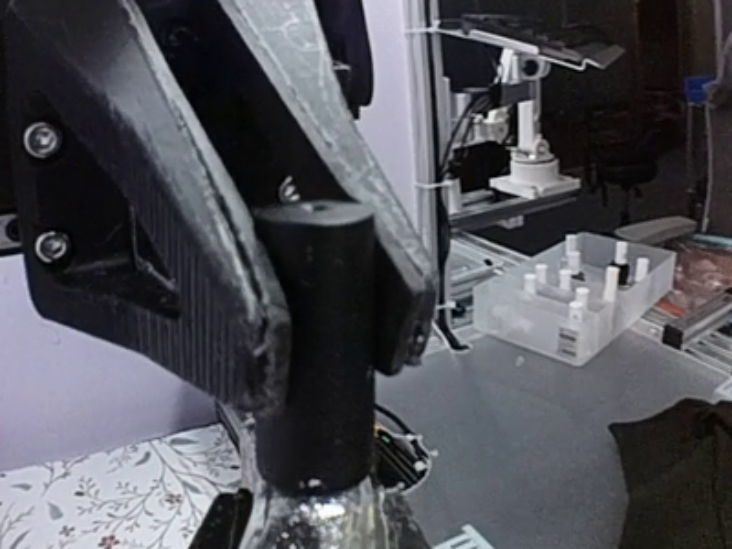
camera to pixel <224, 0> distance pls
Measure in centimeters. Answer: 10.1 centimeters
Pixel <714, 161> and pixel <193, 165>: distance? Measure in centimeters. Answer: 167.8 centimeters
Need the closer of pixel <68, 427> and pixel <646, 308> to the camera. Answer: Pixel <68, 427>
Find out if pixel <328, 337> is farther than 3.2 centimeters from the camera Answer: Yes
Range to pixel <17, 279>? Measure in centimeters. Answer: 56.6 centimeters
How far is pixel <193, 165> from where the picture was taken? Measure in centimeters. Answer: 7.1 centimeters
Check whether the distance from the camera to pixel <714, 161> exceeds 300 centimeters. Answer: No
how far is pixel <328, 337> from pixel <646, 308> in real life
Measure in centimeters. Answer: 82.6 centimeters
